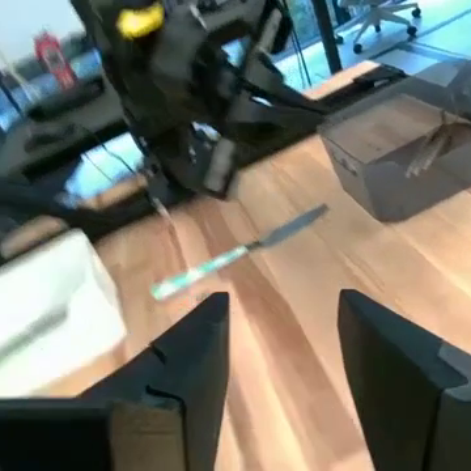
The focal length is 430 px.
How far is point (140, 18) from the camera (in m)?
0.35
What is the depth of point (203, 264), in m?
0.52
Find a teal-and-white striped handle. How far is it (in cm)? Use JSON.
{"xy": [178, 281], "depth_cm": 50.5}
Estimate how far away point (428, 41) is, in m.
2.89
